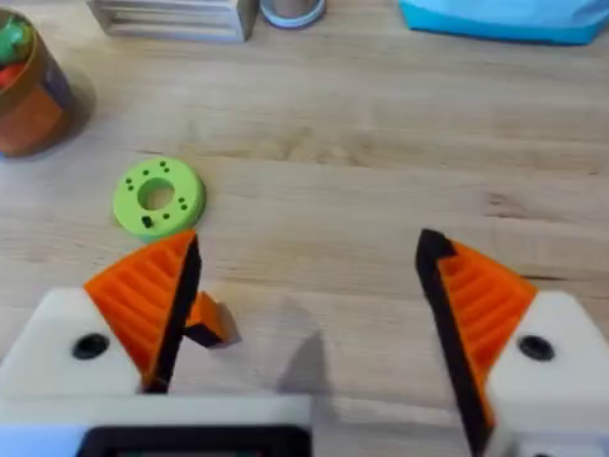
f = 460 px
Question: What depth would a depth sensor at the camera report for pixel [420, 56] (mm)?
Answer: 534 mm

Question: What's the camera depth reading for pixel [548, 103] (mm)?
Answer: 498 mm

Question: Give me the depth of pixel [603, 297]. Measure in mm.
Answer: 415 mm

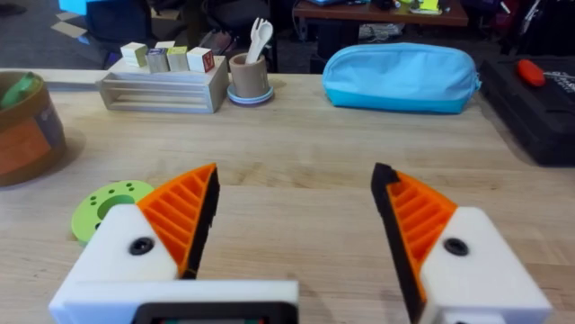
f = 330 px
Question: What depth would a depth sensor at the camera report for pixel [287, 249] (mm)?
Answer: 335 mm

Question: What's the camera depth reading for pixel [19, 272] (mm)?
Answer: 316 mm

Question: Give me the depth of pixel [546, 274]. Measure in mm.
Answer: 312 mm

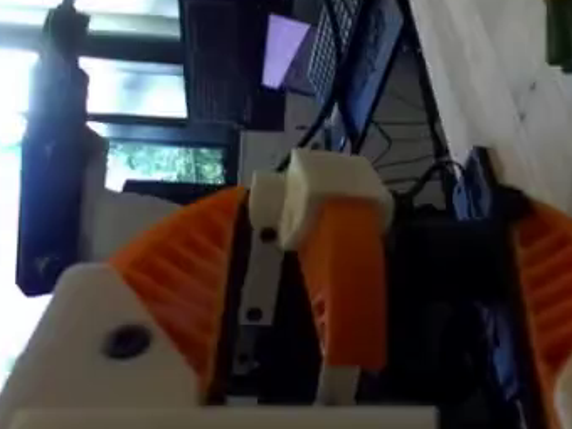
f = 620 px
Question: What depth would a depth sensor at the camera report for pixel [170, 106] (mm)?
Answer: 3537 mm

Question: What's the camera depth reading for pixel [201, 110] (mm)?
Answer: 2244 mm

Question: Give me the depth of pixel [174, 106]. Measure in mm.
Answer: 3542 mm

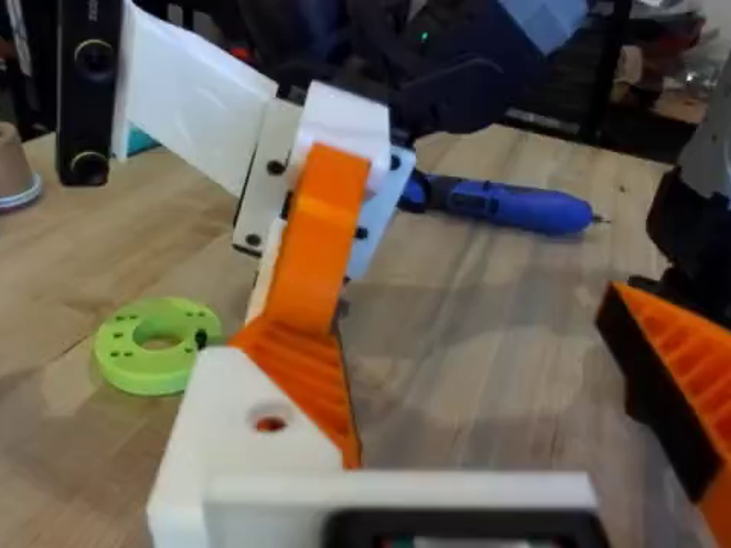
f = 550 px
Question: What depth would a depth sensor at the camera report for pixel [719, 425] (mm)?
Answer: 126 mm

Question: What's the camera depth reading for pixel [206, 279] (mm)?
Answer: 481 mm

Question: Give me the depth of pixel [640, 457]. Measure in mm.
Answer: 381 mm

